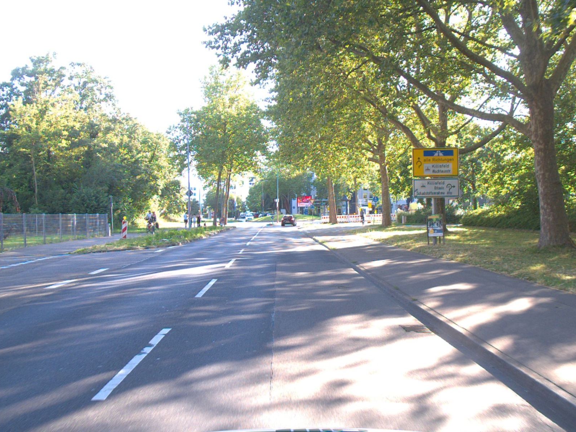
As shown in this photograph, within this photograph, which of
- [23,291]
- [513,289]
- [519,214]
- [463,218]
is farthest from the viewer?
[463,218]

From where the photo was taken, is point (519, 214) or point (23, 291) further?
point (519, 214)

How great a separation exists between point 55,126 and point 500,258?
49.9 meters

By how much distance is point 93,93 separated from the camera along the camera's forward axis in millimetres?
66584

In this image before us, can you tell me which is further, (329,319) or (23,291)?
(23,291)

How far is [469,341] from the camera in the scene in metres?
7.13

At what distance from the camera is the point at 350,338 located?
7269 millimetres

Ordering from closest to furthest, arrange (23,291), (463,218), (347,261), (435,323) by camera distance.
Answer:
1. (435,323)
2. (23,291)
3. (347,261)
4. (463,218)

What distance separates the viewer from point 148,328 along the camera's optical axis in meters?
7.53

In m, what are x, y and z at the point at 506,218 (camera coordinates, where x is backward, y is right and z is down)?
(-40.22, 15.16, 0.16)

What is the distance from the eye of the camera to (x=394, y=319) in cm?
863

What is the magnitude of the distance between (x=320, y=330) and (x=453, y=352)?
184 centimetres

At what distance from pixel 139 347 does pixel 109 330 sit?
1.31m

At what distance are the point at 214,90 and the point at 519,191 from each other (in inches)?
1355

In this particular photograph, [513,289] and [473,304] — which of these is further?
[513,289]

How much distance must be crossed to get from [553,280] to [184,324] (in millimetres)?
7834

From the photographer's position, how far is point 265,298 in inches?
413

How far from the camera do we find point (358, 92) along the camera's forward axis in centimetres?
3153

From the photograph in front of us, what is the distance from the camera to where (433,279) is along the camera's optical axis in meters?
12.8

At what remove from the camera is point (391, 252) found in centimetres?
2205

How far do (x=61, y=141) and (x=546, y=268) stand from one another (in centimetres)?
4685

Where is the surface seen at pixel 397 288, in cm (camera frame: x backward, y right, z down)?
(-1155, 217, 138)

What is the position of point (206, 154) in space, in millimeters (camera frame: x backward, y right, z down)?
(-60787, -8482, -6139)
